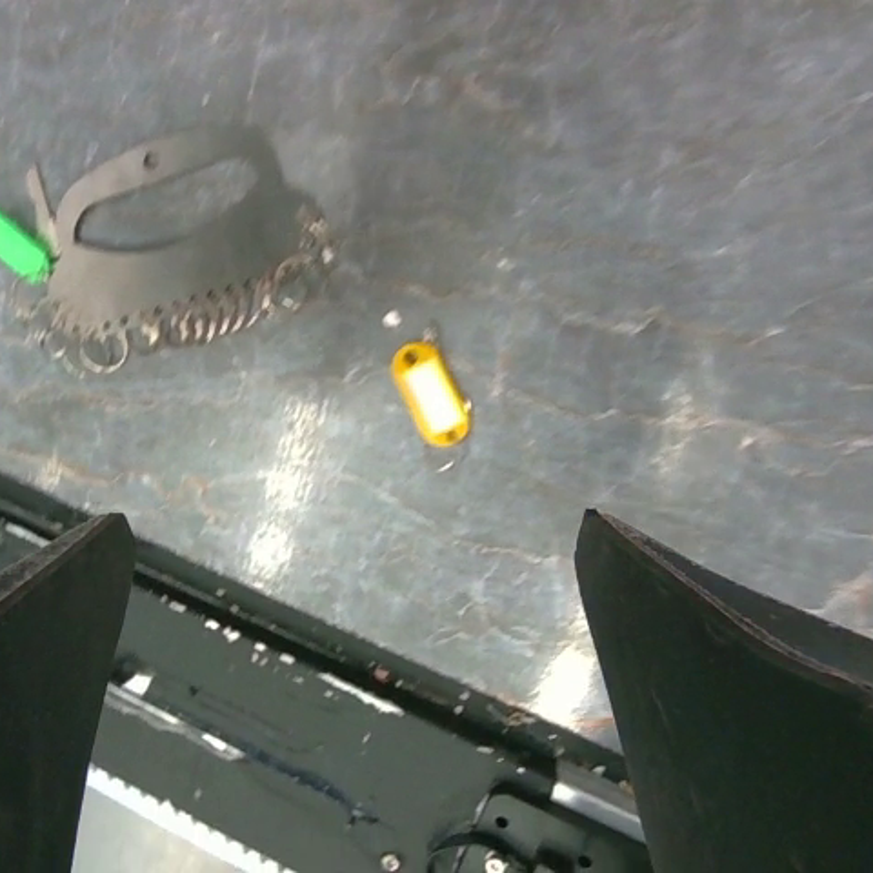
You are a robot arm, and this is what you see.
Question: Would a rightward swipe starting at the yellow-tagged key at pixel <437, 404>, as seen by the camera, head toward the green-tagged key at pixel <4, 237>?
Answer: No

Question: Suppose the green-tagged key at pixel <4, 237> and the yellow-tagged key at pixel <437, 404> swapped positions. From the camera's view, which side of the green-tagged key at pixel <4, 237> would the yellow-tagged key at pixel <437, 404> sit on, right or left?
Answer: Left

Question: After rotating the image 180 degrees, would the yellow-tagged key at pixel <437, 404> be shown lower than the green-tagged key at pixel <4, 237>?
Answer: No

